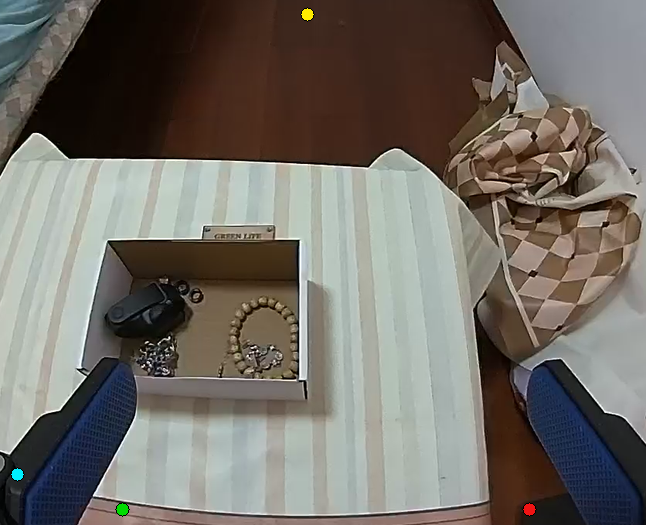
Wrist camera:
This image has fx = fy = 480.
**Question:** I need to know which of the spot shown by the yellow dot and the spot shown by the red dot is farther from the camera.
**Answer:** spot shown by the yellow dot

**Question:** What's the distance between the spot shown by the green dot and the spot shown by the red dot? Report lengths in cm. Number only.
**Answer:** 69.8

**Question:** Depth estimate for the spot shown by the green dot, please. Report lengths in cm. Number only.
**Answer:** 34.8

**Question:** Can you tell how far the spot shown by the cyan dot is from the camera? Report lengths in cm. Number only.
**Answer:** 6.6

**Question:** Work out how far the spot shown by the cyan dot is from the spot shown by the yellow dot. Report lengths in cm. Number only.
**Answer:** 162.8

